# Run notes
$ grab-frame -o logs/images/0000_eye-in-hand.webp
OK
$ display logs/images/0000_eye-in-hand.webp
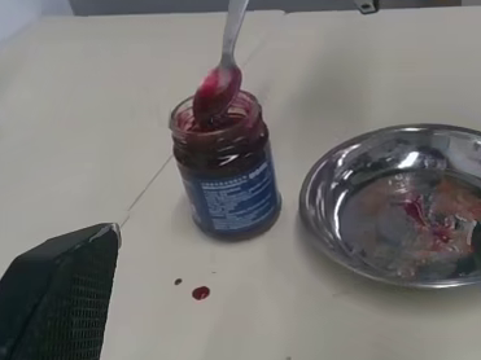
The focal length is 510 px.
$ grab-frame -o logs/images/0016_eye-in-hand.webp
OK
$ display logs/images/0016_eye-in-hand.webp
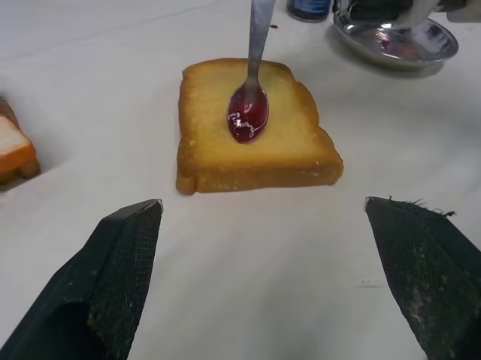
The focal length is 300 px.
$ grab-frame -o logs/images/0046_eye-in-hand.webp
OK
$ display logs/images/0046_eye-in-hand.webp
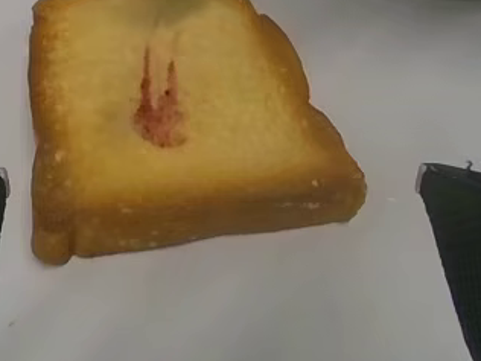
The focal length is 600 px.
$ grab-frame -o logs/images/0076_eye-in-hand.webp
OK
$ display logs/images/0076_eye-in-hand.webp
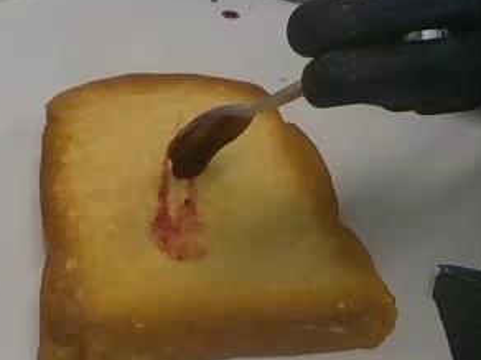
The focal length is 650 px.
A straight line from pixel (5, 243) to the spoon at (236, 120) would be 9.1 centimetres long.
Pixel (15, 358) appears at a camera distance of 18.7 centimetres.
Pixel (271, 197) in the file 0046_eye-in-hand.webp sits 21.2 centimetres from the camera.
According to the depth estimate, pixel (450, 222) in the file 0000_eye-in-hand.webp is 29.3 centimetres from the camera.
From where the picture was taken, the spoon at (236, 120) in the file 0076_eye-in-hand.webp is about 23.2 centimetres away.
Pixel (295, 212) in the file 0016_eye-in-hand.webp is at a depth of 20.0 centimetres.
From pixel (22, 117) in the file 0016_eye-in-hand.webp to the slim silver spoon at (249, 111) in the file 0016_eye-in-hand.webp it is 17.1 centimetres.
